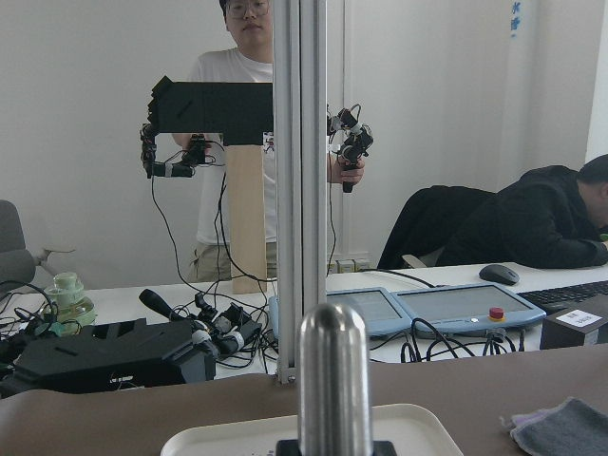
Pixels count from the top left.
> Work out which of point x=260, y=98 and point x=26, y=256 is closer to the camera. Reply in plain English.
Point x=260, y=98.
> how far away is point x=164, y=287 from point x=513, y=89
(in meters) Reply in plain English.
Somewhere around 1.98 m.
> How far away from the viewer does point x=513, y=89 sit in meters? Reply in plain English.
Somewhere near 2.25 m.
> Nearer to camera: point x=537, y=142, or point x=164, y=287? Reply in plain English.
Point x=164, y=287 is closest.
